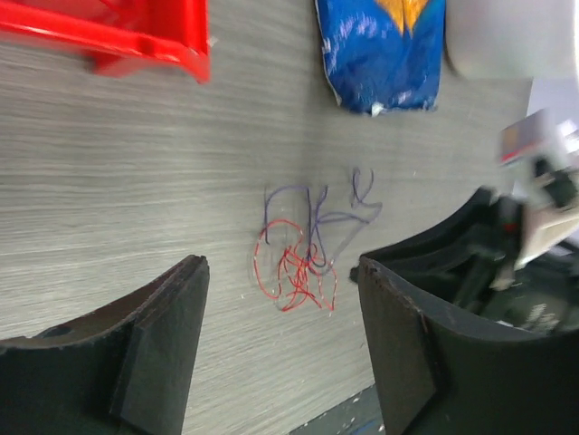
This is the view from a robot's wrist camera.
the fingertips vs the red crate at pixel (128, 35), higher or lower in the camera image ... lower
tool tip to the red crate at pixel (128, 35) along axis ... 7.6 centimeters
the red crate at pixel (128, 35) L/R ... left
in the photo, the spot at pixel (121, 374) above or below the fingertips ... below
